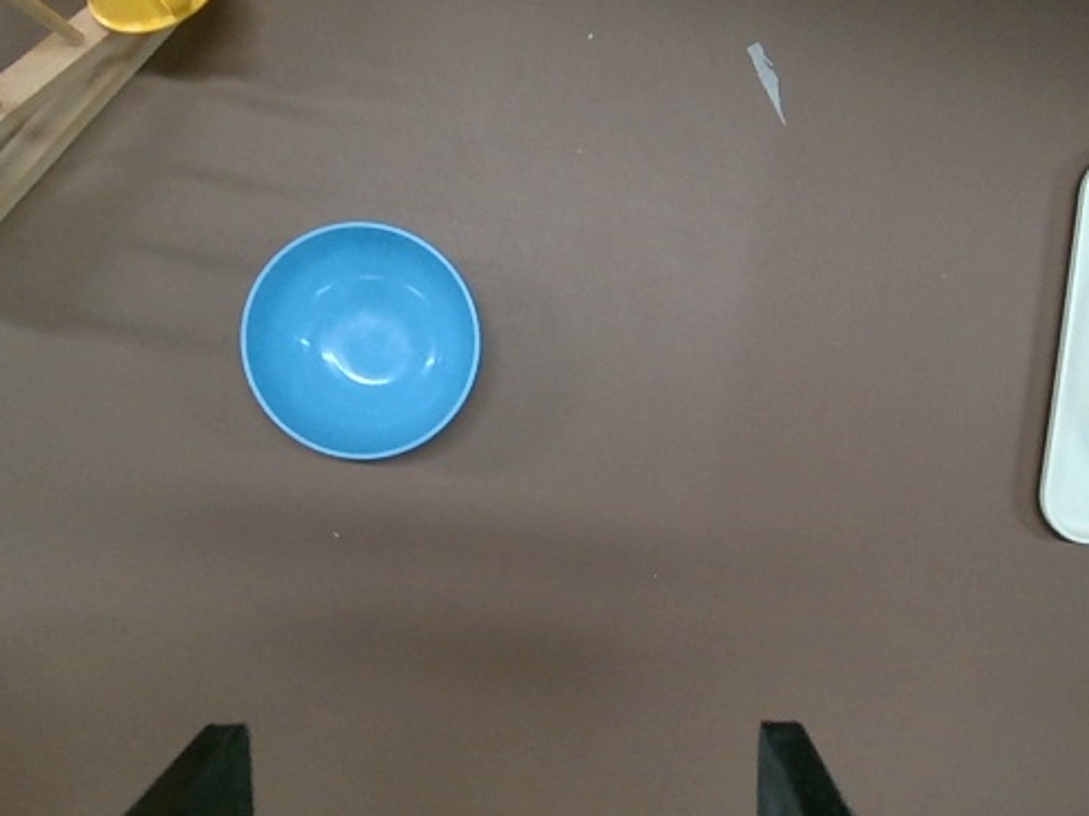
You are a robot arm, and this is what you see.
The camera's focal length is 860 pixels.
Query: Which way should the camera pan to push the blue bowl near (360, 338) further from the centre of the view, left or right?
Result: right
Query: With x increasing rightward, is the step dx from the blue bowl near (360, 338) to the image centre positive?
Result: yes
